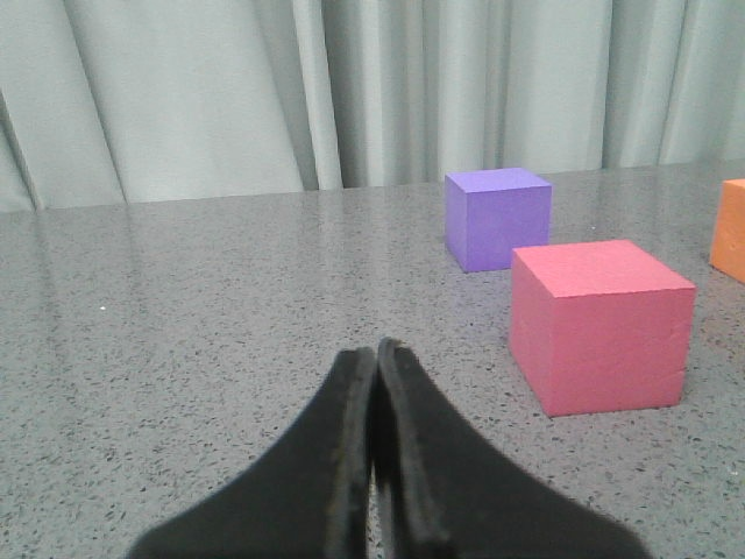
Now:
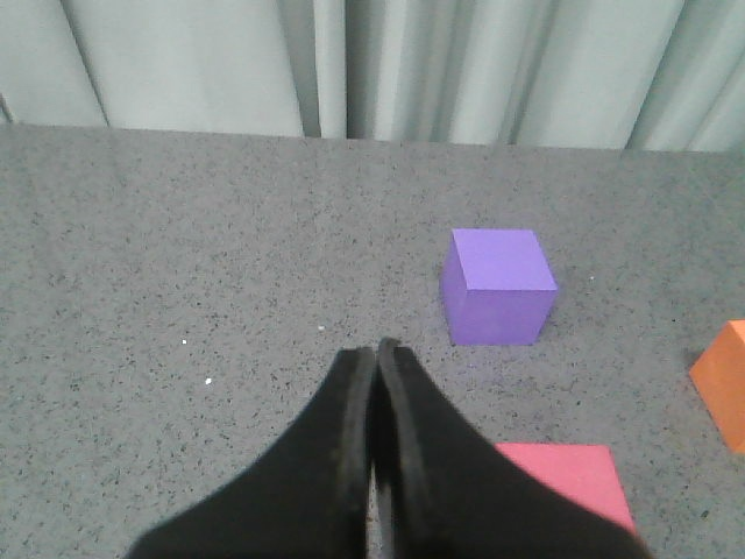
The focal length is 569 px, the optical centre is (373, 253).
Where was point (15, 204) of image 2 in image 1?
[37, 247]
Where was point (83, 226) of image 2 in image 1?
[100, 251]
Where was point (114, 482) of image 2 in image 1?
[125, 383]
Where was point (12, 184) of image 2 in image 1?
[35, 239]
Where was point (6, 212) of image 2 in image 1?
[28, 252]
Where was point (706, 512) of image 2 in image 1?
out of view
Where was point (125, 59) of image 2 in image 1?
[143, 139]
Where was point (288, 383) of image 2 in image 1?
[304, 308]
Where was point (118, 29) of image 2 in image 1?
[137, 112]
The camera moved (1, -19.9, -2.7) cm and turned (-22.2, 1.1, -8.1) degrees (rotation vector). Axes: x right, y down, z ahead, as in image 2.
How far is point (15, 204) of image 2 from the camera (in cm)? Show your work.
Same point in image 1: (37, 247)
Lens distortion: small
With the camera's turn undone = (37, 247) rotated by (22.2, -1.1, 8.1) degrees = (8, -44)
Parallax in y = -44 − 204 = -248 px
Pixels from centre = -44 − 253 = -297 px
Depth = (focal length × move down − pixels from centre × move ahead) / parallax = (569 × (-19.9) − (-297) × (-2.7)) / (-248) = (-11323.1 − 801.9) / (-248) = -12125 / (-248) = 48.9 cm
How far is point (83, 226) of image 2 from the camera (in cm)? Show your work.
Same point in image 1: (100, 251)
Lens distortion: small
With the camera's turn undone = (100, 251) rotated by (22.2, -1.1, 8.1) degrees = (79, -28)
Parallax in y = -28 − 226 = -254 px
Pixels from centre = -28 − 253 = -281 px
Depth = (focal length × move down − pixels from centre × move ahead) / parallax = (569 × (-19.9) − (-281) × (-2.7)) / (-254) = (-11323.1 − 758.7) / (-254) = -12081.8 / (-254) = 47.6 cm
